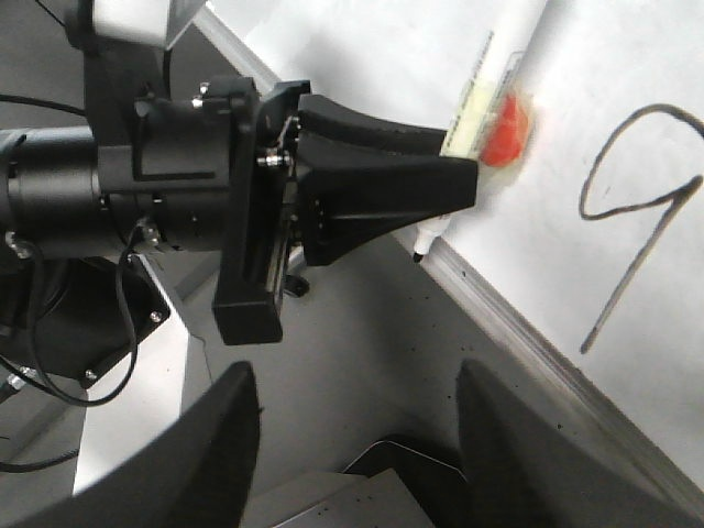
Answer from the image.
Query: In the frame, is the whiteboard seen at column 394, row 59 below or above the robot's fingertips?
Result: Above.
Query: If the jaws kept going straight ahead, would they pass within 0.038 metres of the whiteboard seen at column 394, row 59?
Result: Nope.
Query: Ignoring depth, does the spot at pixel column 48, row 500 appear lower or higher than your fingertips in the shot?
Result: Lower.
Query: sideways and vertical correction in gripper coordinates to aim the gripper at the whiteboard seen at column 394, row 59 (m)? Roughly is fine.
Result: Right 0.02 metres / up 0.07 metres.
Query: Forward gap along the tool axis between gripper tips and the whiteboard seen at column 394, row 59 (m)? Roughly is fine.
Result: 0.18 metres.
